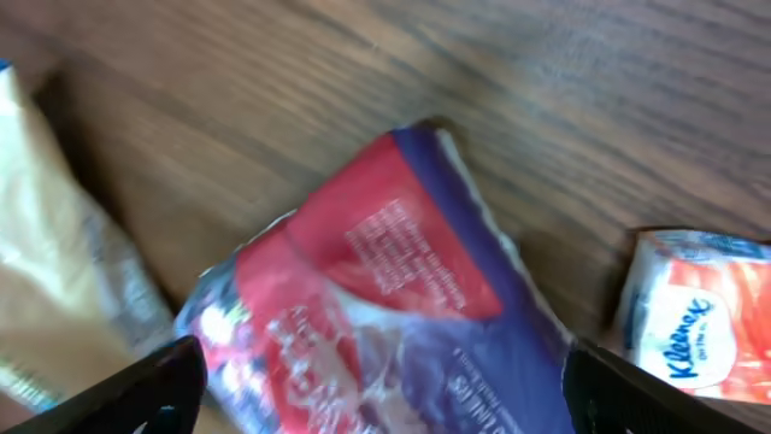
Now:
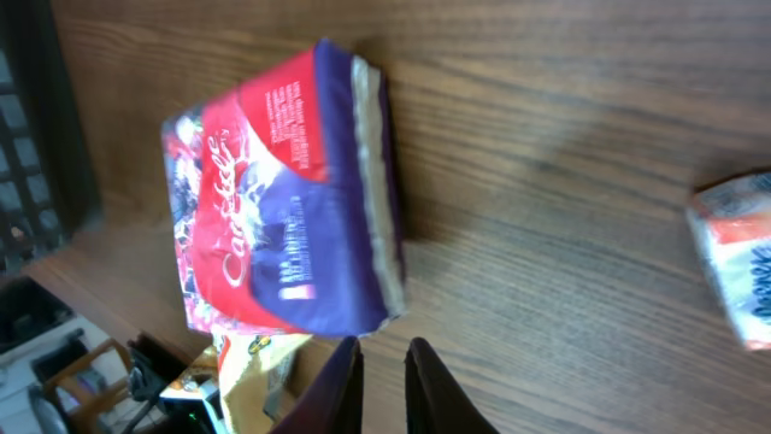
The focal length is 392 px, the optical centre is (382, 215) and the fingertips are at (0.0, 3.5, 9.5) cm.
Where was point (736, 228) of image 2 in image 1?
[690, 273]
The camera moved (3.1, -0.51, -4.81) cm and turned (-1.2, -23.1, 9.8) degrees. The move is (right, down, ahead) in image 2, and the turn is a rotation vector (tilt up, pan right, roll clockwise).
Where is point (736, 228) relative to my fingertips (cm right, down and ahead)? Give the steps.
Match in image 1: (690, 273)
Lens distortion: small
Corrected for the turn = (690, 273) rotated by (1.2, 23.1, -9.8) degrees = (1106, 192)
Shift in x = 1106 - 736 = 370 px
Pixels from centre = 1106 - 382 = 724 px
Depth = (focal length * move right - pixels from centre * move ahead) / shift = (392 * 3.1 - 724 * (-4.81)) / 370 = (1215.2 - (-3482.44)) / 370 = 4697.64 / 370 = 12.7 cm
Right of the camera = (x - centre x) * depth / focal length = (736 - 382) * 12.7 / 392 = 11.5 cm
Down from the camera = (y - centre y) * depth / focal length = (228 - 215) * 12.7 / 392 = 0.4 cm
From the fingertips = (right, down, depth) - fingertips = (11.5, 0.4, 12.7) - (0.0, 3.5, 9.5) = (11.5, -3.1, 3.2) cm
Between the fingers? no
